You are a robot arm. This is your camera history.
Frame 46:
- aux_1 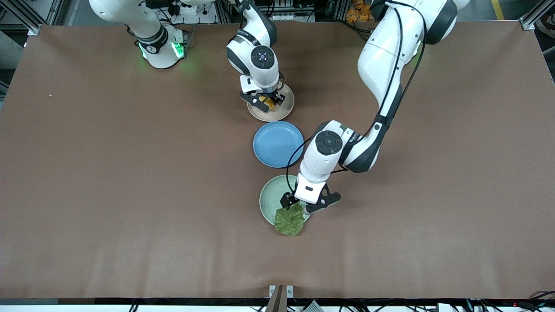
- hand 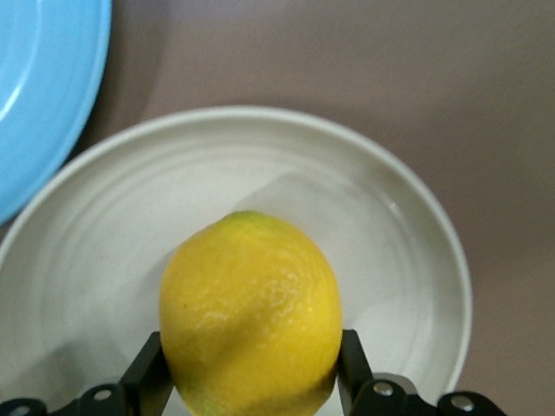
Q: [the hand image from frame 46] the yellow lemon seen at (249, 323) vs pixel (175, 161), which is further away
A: pixel (175, 161)
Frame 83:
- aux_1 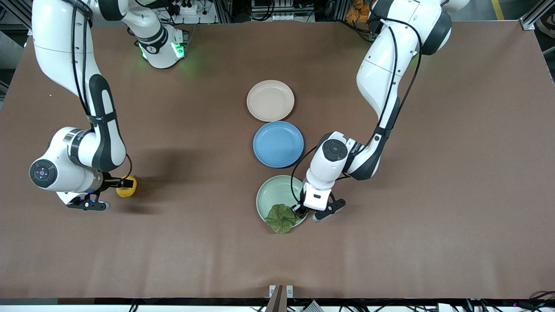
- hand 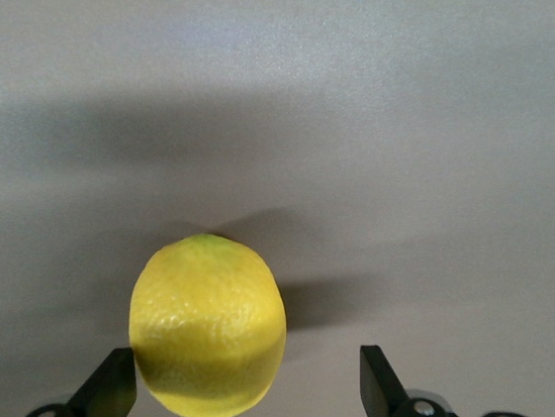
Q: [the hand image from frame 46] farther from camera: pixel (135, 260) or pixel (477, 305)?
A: pixel (477, 305)
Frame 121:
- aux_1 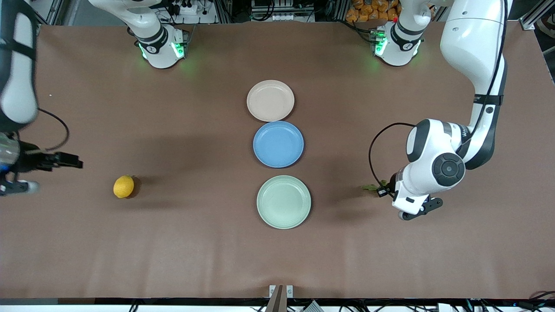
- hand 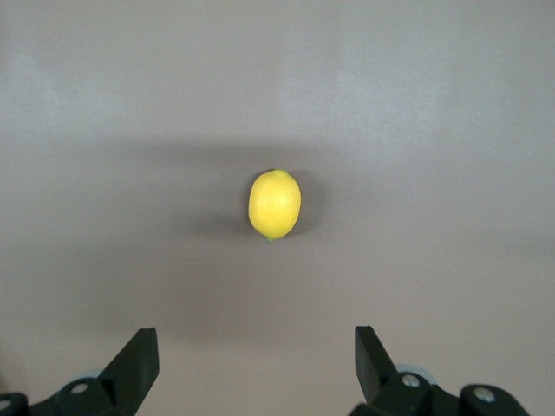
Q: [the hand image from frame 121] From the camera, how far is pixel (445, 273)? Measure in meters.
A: 0.437
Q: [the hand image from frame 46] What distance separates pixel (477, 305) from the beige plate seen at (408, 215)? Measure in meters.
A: 0.073
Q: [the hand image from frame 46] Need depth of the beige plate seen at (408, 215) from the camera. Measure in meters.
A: 0.159
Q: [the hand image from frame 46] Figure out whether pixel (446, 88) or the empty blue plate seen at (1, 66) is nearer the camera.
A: empty blue plate seen at (1, 66)
